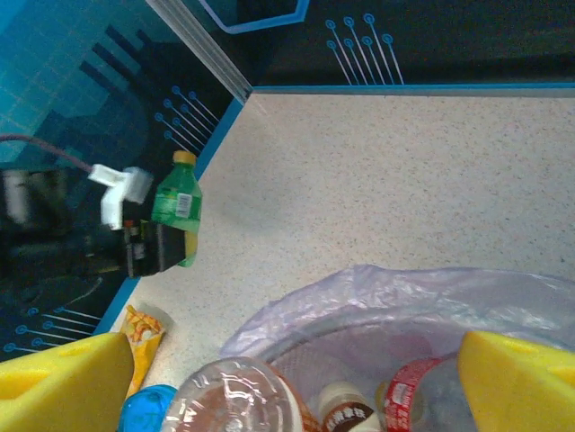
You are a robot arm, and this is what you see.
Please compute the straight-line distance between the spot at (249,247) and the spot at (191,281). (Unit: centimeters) Somewhere around 13.7 centimeters.
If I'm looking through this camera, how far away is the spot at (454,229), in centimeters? It's roughly 44.9 centimeters from the lens.
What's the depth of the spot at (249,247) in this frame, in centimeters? That's 62.2 centimeters.
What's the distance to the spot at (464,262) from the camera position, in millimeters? Roughly 424 millimeters.
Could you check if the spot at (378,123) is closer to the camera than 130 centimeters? yes
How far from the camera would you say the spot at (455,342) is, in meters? About 0.149 meters from the camera.
